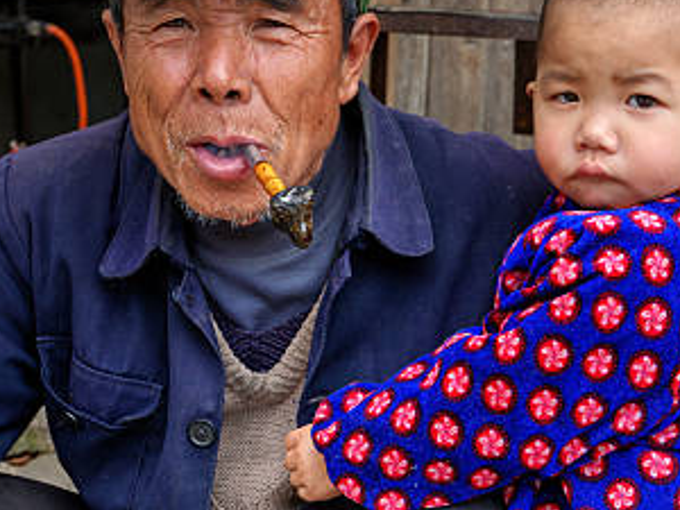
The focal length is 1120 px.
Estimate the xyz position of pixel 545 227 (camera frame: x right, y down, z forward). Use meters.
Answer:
(0.25, -0.03, 1.34)

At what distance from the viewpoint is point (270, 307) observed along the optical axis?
1.63m

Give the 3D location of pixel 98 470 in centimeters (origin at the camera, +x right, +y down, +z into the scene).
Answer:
(-34, 30, 163)

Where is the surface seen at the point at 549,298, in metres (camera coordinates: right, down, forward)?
(0.24, 0.05, 1.30)

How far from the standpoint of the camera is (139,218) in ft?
5.31

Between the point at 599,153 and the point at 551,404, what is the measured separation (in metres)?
0.32

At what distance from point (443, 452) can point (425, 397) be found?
7 cm

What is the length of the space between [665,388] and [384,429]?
0.33 metres

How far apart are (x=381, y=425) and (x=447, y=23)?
1.15 m

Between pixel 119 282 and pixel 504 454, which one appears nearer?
pixel 504 454

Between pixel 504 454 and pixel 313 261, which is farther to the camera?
pixel 313 261

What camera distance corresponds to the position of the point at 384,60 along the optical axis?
8.81ft

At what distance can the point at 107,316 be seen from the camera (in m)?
1.61

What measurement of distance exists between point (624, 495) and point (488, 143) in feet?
2.29

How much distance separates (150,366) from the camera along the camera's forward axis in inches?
62.7

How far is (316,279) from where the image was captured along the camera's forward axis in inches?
64.8

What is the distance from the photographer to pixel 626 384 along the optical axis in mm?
1256

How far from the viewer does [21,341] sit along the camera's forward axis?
166cm

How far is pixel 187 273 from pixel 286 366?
192mm

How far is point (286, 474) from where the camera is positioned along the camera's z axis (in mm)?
1586

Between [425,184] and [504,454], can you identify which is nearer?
[504,454]
